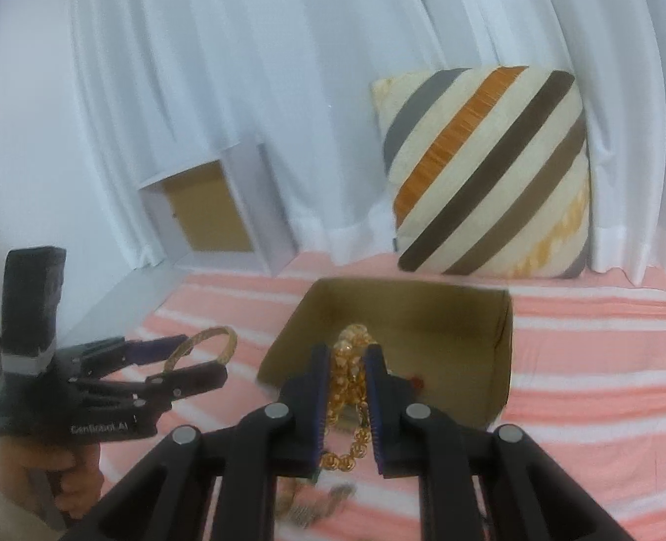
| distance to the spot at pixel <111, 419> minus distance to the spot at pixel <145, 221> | -83.1 cm |
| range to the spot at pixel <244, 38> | 48.9 cm |
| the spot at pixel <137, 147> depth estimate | 77.2 cm |
